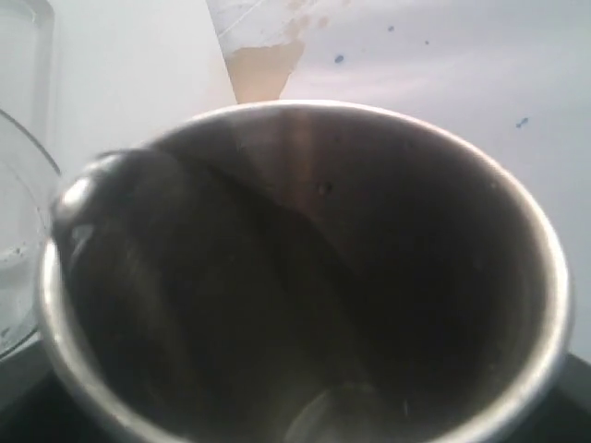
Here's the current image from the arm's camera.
How far back from the lens is the spot at pixel (114, 118)?
A: 40.3 cm
B: 88.0 cm
A
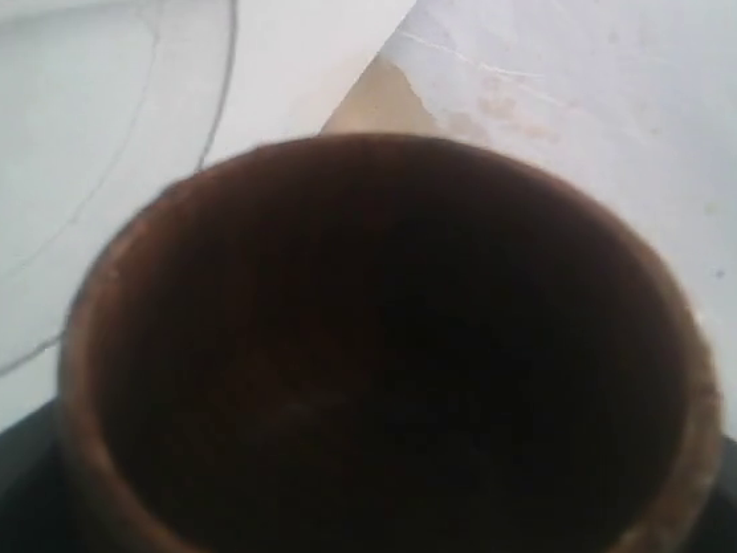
How far back from the lens is the spot at pixel (240, 84)?
A: 40.7 cm
B: 8.5 cm
C: 18.6 cm
D: 3.9 cm
A
